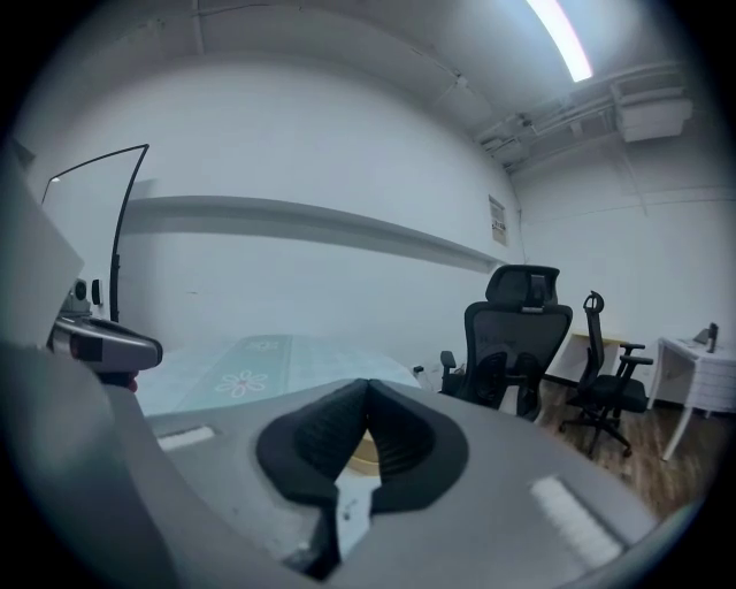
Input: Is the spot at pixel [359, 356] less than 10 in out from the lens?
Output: no
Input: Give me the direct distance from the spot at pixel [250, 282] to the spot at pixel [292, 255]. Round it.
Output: roughly 12 in
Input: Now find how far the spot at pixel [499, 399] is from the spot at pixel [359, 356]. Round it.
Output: roughly 28 in
